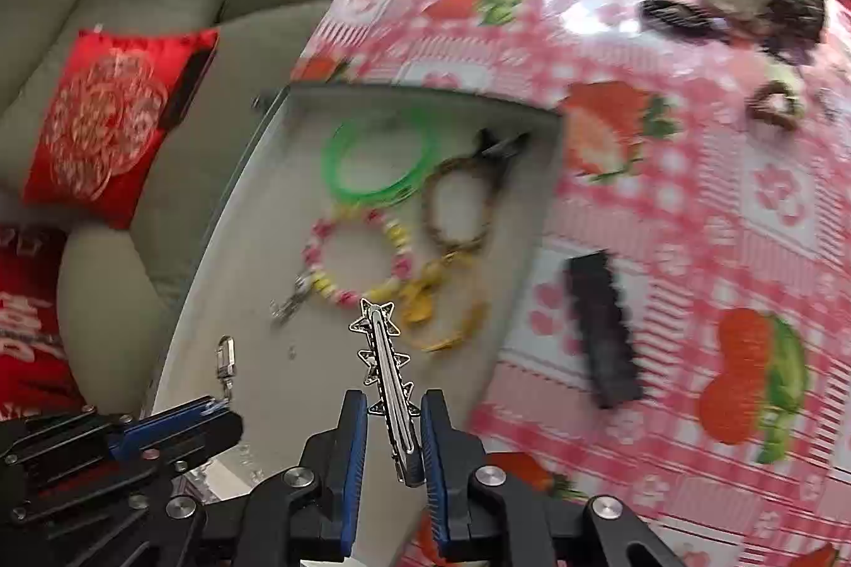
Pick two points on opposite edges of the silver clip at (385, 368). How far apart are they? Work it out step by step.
Real size ~ 6.2 cm
Endpoints: (370, 302), (412, 486)
Apparent size = sqrt((412 - 370)**2 + (486 - 302)**2) = 189 px
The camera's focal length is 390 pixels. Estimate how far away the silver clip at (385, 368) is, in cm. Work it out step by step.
Depth = focal length * real size / apparent size = 390 * 6.2 / 189 = 12.8 cm
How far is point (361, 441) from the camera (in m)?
0.098
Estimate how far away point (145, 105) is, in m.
0.533
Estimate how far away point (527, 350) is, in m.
0.195
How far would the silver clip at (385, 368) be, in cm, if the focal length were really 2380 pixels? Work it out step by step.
Depth = focal length * real size / apparent size = 2380 * 6.2 / 189 = 78.1 cm
